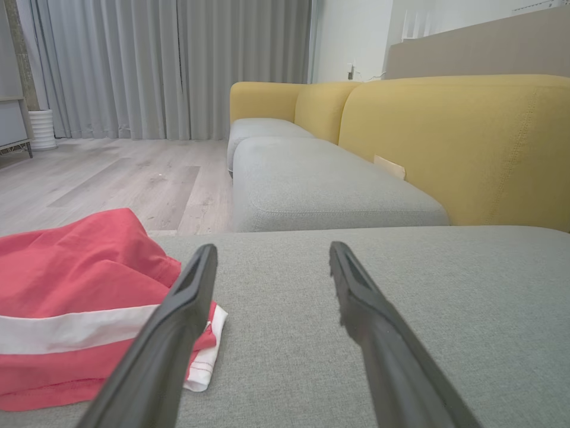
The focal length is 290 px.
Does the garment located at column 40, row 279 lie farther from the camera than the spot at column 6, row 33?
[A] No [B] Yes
[A]

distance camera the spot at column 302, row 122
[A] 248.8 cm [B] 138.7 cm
[A]

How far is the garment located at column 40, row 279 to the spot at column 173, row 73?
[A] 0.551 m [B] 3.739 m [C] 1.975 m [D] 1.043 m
[B]

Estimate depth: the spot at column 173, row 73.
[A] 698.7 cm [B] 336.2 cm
[B]

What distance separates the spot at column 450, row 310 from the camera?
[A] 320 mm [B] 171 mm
[A]

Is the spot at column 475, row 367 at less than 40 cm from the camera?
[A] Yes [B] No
[A]

